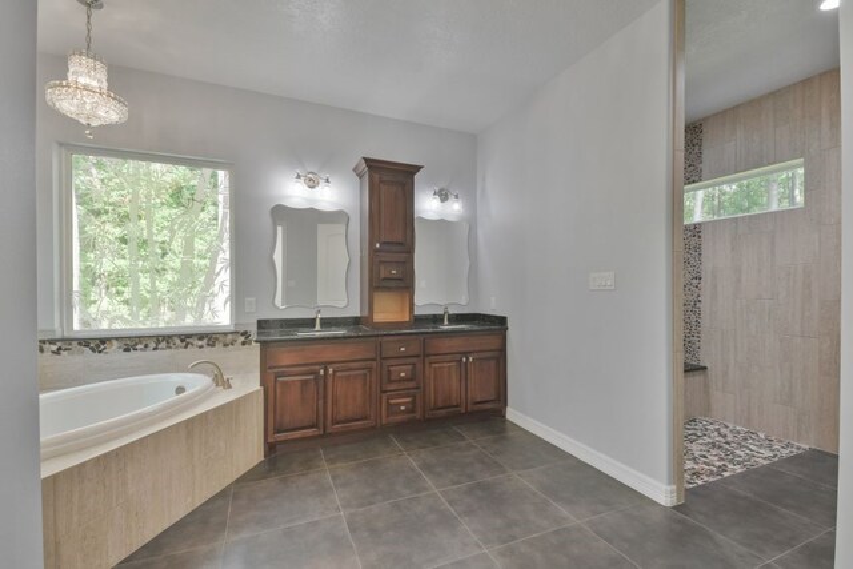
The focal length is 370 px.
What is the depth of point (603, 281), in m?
2.534
